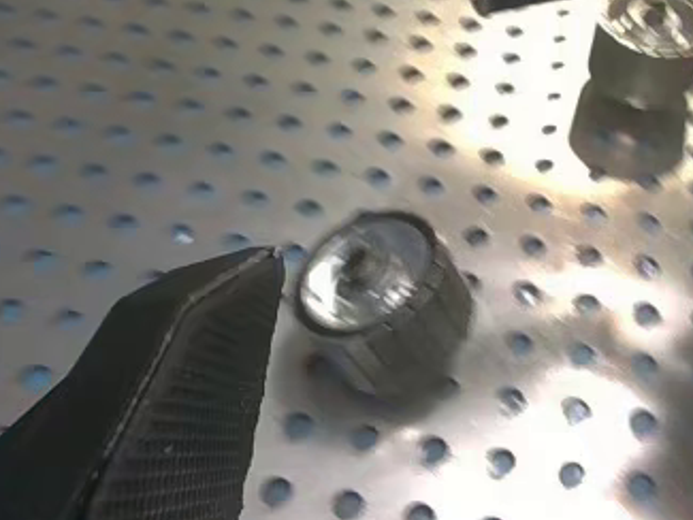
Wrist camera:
The camera depth at point <1, 273> is 21.7 cm.
The camera depth at point <634, 263> is 20.8 cm.
The camera depth at point <401, 184> is 22.8 cm.
The camera depth at point <672, 391> is 18.6 cm.
The camera depth at point <24, 273> is 21.7 cm.
